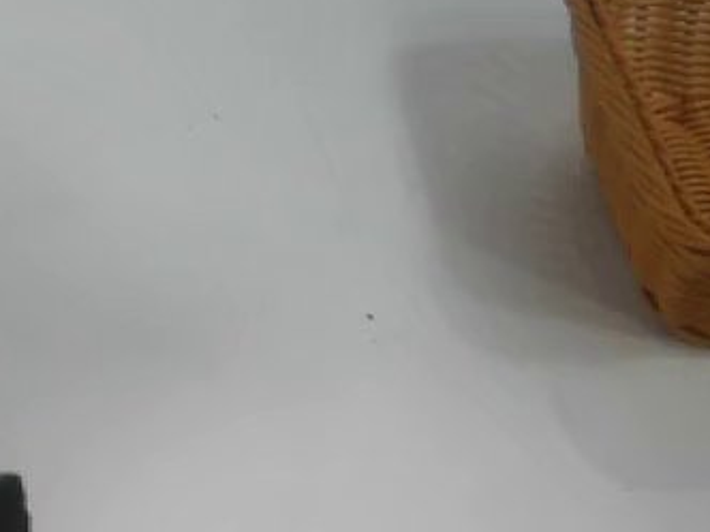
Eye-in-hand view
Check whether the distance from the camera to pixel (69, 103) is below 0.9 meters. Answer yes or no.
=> yes
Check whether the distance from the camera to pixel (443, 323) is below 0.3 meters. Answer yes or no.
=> no
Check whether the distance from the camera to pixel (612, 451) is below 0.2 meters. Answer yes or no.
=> no
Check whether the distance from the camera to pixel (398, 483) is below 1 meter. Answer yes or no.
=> yes
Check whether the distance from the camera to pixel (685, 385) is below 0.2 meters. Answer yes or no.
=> no
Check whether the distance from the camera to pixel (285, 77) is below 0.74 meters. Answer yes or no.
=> yes
